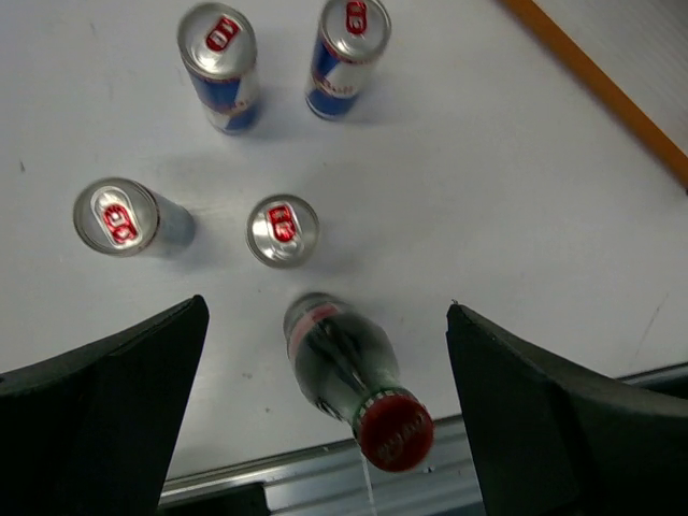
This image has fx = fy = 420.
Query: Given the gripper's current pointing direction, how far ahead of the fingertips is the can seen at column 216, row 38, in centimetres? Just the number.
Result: 21.1
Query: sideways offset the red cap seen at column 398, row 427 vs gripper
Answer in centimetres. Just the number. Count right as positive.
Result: 2.6
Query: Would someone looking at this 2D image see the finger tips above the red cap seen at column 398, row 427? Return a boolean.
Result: True
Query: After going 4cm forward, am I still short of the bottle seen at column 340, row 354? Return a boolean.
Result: False
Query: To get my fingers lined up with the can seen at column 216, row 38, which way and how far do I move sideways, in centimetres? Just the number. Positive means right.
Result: -8.1
